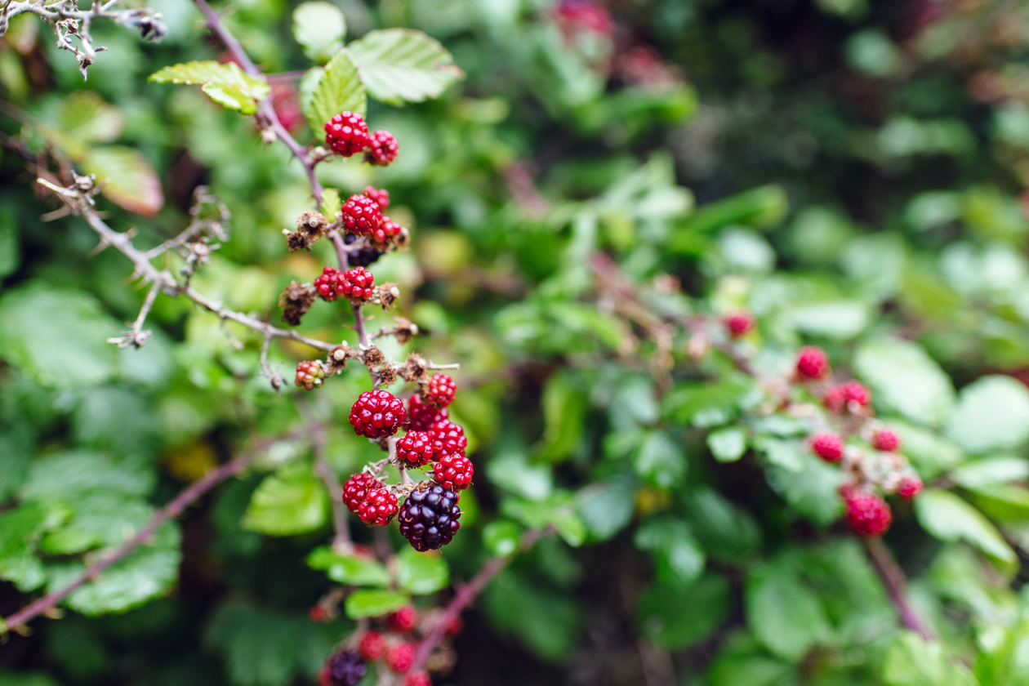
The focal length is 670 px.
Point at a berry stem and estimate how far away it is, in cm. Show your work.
Pixel: (470, 595)
Edges: (407, 673), (549, 527)
Span in the image = sqrt((549 - 407)**2 + (673 - 527)**2) = 204 px
Physical span ~ 6.4 cm
Distance = focal length * physical span / span in the image = 670 * 6.4 / 204 = 21.0 cm
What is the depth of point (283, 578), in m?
0.271
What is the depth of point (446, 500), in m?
0.148
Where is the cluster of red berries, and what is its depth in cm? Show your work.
Pixel: (855, 455)
Edges: (812, 345), (888, 527)
Span in the image = sqrt((888 - 812)**2 + (527 - 345)**2) = 197 px
Physical span ~ 6.1 cm
Distance = focal length * physical span / span in the image = 670 * 6.1 / 197 = 20.7 cm
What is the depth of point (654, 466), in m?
0.230
